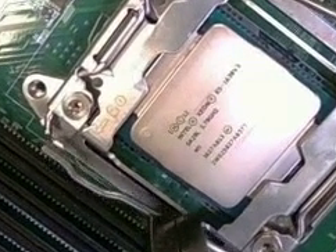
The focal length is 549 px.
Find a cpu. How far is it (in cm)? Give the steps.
Location: (221, 117)
Edges: (175, 174), (272, 59)
Span in the image = sqrt((272 - 175)^2 + (174 - 59)^2) = 150 px
Actual span ≈ 4.2 cm
Depth = focal length * actual span / span in the image = 549 * 4.2 / 150 = 15.4 cm
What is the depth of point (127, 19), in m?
0.149
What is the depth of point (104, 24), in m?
0.157
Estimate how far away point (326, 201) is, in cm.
15.5
